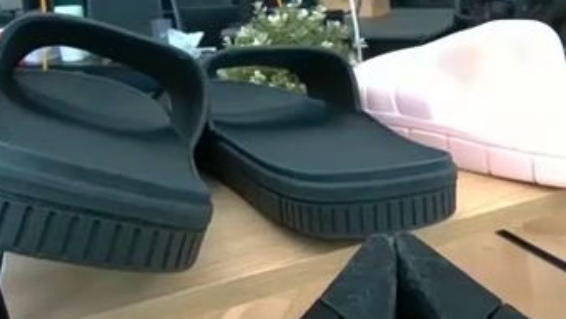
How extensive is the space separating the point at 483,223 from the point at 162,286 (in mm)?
140

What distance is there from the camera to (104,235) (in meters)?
0.16

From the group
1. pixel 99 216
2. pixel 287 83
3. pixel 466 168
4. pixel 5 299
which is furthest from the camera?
pixel 287 83

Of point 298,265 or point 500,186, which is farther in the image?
point 500,186

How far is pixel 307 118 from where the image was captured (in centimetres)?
31.6

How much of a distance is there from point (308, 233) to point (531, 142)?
12.3cm

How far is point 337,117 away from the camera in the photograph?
0.31 metres

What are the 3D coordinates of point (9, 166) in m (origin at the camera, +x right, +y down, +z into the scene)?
(-0.070, 0.002, 0.146)

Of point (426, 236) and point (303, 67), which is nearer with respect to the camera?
point (426, 236)

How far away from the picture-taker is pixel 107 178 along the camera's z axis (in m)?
0.16

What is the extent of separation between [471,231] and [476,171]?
5.4 centimetres

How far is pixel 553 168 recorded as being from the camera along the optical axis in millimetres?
248

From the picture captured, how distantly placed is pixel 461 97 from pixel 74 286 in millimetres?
226

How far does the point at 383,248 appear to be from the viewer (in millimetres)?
94

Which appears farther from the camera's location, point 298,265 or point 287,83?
point 287,83

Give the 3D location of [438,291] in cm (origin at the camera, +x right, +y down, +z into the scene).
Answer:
(2.2, 1.9, 7.5)

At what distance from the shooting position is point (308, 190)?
0.22 m

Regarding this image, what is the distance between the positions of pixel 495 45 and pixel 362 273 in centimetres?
30.8

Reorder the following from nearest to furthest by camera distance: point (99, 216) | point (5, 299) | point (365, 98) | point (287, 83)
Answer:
point (99, 216) → point (5, 299) → point (365, 98) → point (287, 83)

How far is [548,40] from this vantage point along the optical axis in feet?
1.16

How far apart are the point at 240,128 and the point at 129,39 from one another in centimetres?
7.7

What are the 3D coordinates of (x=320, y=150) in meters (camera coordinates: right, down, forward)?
(0.018, -0.004, 0.253)

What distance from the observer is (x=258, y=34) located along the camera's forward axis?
622 millimetres
